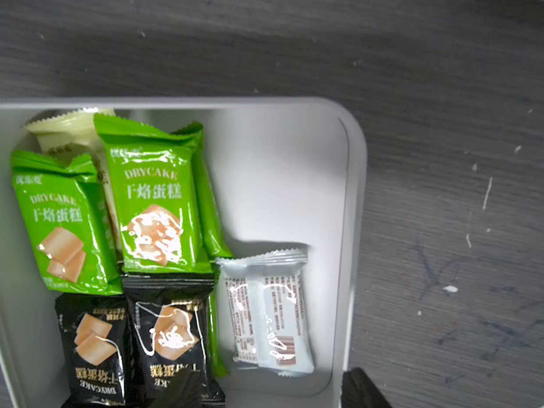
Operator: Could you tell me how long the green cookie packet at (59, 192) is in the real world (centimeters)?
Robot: 7.1
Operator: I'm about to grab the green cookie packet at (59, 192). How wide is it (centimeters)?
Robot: 4.5
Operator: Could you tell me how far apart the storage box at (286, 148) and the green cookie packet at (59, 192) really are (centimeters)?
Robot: 12.1
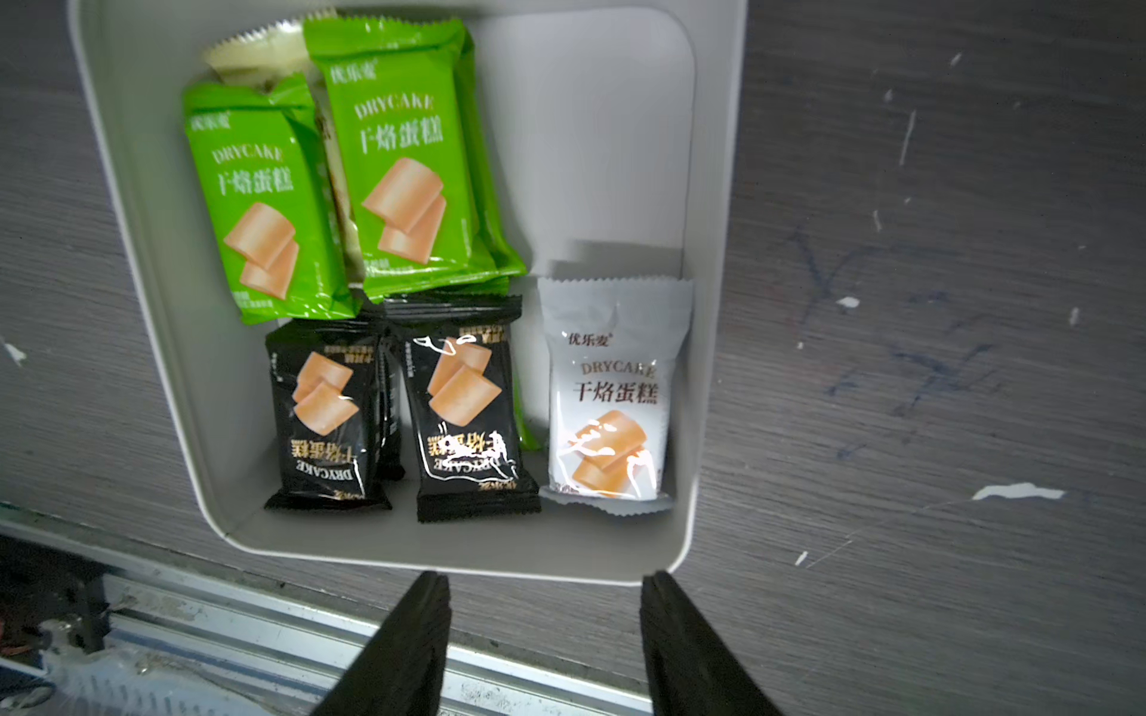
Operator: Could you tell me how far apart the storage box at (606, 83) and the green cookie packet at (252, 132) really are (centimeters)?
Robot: 12.4
